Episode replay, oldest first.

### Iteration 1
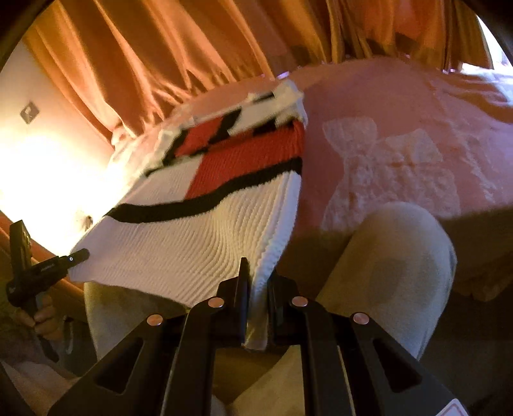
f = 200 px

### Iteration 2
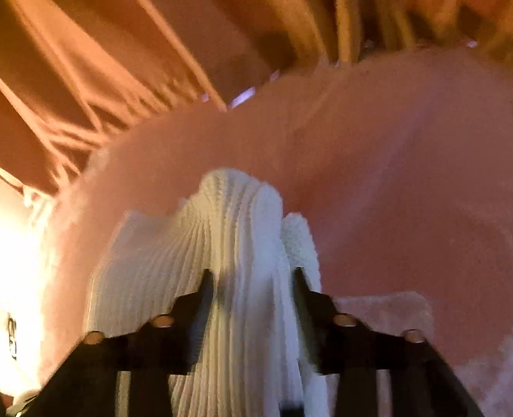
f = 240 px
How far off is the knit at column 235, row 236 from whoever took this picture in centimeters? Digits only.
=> 12.7
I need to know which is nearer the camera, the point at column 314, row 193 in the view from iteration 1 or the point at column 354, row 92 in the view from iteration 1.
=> point at column 314, row 193 in the view from iteration 1
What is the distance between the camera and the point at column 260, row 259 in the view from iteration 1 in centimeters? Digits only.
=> 11.1
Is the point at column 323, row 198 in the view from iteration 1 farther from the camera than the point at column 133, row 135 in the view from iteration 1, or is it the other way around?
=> point at column 133, row 135 in the view from iteration 1
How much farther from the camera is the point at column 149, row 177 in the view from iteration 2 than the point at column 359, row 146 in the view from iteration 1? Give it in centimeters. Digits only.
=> 8.2
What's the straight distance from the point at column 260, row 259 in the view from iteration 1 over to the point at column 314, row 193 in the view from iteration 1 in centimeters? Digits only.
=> 18.9
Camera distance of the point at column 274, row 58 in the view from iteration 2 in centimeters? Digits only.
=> 36.8
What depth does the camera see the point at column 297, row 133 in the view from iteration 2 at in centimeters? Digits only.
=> 28.7
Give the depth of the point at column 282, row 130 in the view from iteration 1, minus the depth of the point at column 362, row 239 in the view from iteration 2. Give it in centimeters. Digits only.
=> 14.8
